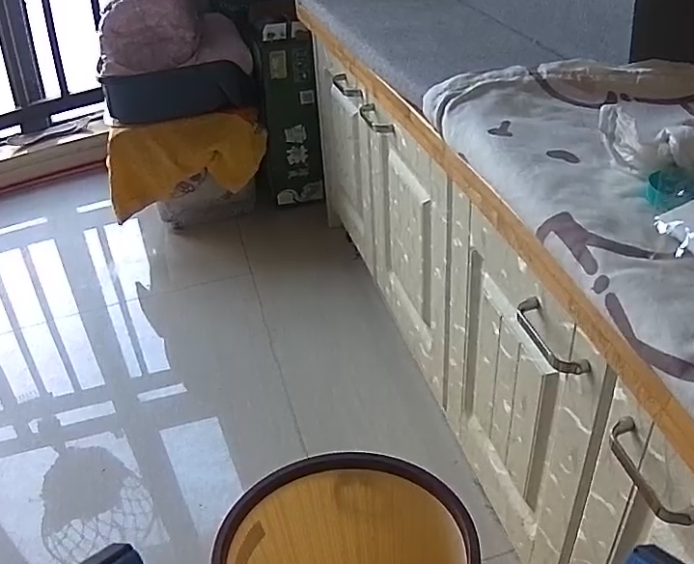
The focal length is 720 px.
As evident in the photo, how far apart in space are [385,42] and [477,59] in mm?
148

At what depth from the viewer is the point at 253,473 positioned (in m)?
1.045

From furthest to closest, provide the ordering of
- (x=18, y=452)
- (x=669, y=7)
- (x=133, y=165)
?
(x=133, y=165) → (x=18, y=452) → (x=669, y=7)

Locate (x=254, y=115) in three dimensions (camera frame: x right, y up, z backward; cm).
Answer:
(-20.4, 36.8, -154.7)

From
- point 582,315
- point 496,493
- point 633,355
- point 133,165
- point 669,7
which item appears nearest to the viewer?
point 633,355

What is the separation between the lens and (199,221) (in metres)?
1.671

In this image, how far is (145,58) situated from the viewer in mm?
1423

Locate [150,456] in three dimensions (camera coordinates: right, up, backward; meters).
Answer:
(-0.315, -0.270, -1.090)

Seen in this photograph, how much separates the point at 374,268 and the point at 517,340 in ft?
1.962

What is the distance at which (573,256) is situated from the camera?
48.5cm

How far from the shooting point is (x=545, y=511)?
2.293 feet

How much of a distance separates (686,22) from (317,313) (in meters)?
0.858

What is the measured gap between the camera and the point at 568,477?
2.064 feet

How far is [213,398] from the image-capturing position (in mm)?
1192

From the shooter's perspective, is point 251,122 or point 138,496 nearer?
point 138,496

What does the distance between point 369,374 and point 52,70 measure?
142.5 cm

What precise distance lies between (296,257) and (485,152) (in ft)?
3.093

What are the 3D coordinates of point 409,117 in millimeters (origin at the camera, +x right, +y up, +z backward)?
(69, 187, -797)

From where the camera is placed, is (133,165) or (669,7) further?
(133,165)

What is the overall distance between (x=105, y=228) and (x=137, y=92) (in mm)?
422

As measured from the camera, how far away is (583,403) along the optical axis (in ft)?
1.894

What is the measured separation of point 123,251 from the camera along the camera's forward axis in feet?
5.332

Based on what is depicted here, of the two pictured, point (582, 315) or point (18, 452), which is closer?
point (582, 315)
